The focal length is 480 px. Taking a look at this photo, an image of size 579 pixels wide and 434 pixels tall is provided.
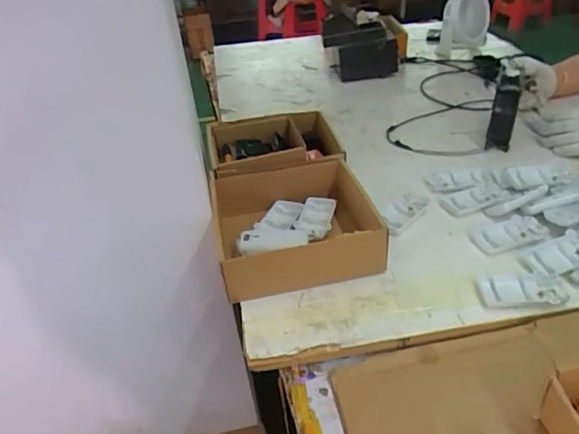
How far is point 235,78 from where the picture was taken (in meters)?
1.163

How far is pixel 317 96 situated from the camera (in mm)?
1062

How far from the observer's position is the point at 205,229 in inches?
24.84

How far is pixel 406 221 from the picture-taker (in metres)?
0.670

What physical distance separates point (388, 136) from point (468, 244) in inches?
12.39

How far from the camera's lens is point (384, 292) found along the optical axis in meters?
0.573

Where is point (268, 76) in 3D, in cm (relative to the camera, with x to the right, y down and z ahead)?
(-5.0, -33.1, 114.0)

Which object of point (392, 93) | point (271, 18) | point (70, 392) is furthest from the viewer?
point (271, 18)

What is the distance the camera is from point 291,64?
117.7 cm

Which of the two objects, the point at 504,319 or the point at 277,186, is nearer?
the point at 504,319

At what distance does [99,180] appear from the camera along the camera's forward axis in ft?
1.906

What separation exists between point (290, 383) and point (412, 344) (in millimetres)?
139

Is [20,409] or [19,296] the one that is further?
[20,409]

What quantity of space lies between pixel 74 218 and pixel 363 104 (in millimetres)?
618

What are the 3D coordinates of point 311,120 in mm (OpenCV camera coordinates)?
(38, -164, 822)

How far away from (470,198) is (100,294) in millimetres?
544

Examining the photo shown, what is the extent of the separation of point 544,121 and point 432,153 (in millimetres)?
197

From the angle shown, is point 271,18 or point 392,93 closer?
point 392,93

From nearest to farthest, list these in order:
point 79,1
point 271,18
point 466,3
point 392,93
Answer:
point 79,1, point 392,93, point 466,3, point 271,18

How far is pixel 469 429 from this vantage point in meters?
0.442

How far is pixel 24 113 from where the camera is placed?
51.9 centimetres

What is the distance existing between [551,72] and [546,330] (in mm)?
608

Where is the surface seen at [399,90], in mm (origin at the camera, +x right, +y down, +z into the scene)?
(239, -276, 1046)
